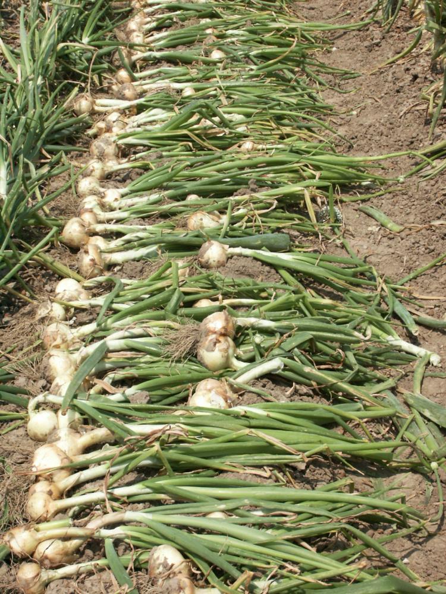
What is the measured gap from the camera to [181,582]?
4.89 feet

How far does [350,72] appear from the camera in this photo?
3859 millimetres

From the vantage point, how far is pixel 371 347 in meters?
2.16

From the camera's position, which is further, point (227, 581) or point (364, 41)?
point (364, 41)

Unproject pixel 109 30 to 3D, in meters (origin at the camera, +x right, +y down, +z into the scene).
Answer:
(-0.71, -1.67, 3.77)

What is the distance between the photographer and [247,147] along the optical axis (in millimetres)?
3039

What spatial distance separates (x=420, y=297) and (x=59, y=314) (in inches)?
57.7

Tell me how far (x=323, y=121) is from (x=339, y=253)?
1.17 m

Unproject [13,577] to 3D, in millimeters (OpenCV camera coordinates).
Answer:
(-594, 797, 1708)

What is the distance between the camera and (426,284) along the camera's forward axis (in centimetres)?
258

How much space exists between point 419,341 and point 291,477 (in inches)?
36.5

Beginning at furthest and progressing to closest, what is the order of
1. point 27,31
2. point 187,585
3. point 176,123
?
point 27,31 > point 176,123 > point 187,585

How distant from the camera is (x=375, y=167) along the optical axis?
298 centimetres

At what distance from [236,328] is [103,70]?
2421 millimetres

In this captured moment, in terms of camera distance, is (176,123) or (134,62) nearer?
(176,123)

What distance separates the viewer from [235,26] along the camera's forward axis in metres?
4.01

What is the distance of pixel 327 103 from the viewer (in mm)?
3645

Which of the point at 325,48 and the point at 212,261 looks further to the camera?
the point at 325,48

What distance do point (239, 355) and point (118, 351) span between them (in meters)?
0.44

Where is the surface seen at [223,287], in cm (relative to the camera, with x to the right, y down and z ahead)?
(0, -4, 225)

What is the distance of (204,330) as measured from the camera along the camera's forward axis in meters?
2.03

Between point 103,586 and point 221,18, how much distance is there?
374 centimetres

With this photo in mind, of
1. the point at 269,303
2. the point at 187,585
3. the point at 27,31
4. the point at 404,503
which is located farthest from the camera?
the point at 27,31
